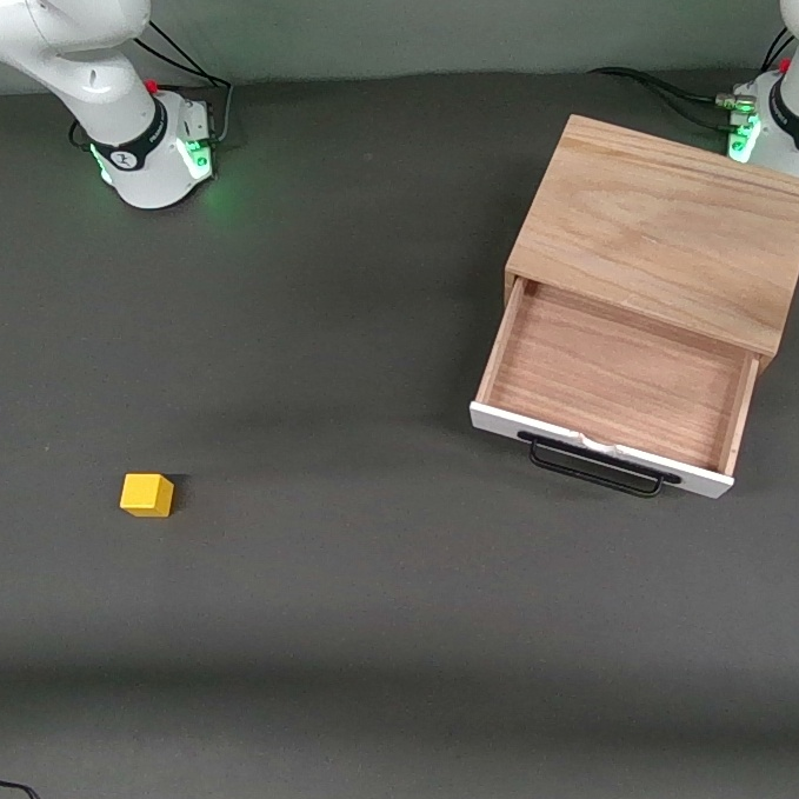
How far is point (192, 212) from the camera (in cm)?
126.1
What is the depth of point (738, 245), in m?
0.954
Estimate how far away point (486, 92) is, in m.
1.312
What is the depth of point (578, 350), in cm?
101.0
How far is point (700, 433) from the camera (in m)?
0.965
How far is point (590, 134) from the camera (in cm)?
102.0
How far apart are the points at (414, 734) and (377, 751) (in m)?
0.051
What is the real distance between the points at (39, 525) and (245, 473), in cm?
29.4
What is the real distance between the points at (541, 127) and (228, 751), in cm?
105.1
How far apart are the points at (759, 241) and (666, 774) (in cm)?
66.9
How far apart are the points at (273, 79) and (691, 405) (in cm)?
92.8
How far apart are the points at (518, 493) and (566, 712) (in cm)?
29.1
